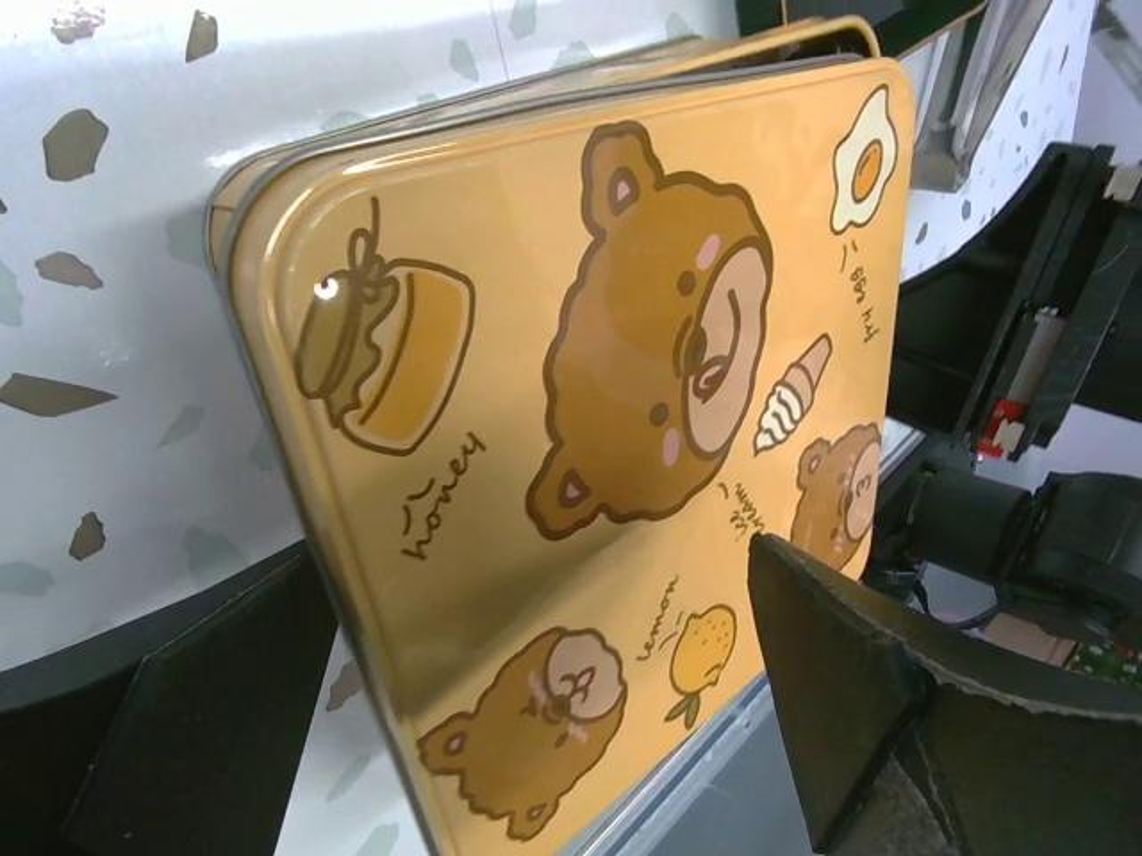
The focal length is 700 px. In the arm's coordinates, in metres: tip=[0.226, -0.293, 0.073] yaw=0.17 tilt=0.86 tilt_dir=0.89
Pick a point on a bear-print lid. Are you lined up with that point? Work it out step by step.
Bear-print lid: at (568, 346)
Spot straight below the gripper: (544, 548)
Gap right in the image ≈ 0.002 m
Gap up in the image ≈ 0.044 m
Image right, in the arm's axes = (cos(yaw), sin(yaw)) = (cos(0.17), sin(0.17)) = (0.986, 0.169)
Image up, in the arm's axes = (-sin(yaw), cos(yaw)) = (-0.169, 0.986)
Move = gap right · image right + gap up · image up = 0.002 · (0.986, 0.169) + 0.044 · (-0.169, 0.986) = (-0.005, 0.044) m
Target = tip + move = (0.226, -0.293) + (-0.005, 0.044) = (0.221, -0.249) m
Length of the move = √((-0.005)² + 0.044²) = 0.044 m
Lined up (within 0.02 m)? 0.044 ≥ 0.02, so no
